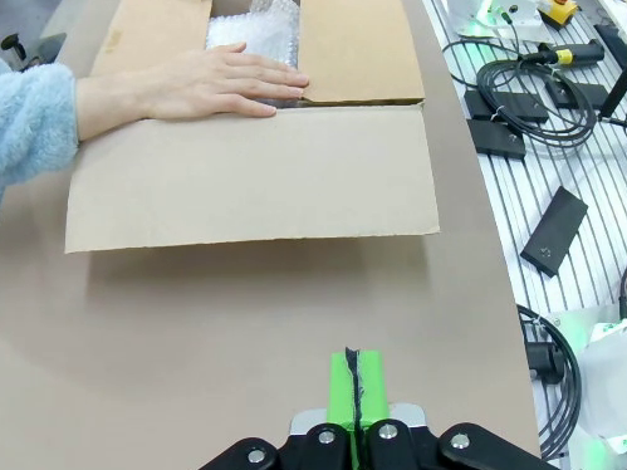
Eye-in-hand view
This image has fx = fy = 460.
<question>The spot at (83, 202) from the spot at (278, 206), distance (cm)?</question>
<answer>17.2 centimetres</answer>
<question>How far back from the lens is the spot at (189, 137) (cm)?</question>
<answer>39.3 centimetres</answer>
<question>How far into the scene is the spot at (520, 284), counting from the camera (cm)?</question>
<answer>58.8 centimetres</answer>
